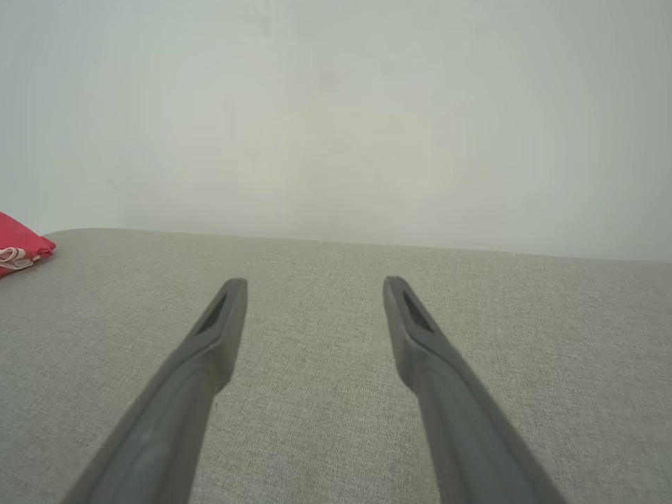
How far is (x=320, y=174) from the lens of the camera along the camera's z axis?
1.717 feet

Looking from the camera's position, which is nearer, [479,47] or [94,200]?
[479,47]

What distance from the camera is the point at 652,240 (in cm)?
43.1

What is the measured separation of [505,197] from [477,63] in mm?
171

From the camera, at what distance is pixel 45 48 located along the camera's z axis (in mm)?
554

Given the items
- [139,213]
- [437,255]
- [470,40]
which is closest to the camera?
[437,255]

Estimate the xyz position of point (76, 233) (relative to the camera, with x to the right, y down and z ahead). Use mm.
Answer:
(-389, -28, 496)

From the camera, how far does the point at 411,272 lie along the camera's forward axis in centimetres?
32.6

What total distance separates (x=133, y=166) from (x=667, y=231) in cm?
82.0

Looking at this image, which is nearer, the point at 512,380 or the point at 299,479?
the point at 299,479

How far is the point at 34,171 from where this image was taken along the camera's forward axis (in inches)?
27.62

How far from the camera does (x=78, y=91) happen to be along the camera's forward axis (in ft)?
1.89

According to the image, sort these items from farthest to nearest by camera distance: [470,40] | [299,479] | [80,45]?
[80,45] > [470,40] > [299,479]

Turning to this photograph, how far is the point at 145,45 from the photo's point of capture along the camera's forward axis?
0.50 meters

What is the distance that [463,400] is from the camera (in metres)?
0.07

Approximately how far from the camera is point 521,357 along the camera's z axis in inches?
8.83

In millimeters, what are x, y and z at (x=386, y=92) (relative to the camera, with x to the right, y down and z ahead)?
(64, -205, 442)

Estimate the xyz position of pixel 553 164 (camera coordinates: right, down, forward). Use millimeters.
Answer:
(267, -108, 427)

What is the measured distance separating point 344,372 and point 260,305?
10.1cm

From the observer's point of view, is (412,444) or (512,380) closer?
(412,444)

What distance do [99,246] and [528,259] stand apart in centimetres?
51.0

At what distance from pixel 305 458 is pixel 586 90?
0.46 metres

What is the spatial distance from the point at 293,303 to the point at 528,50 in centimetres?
37.7
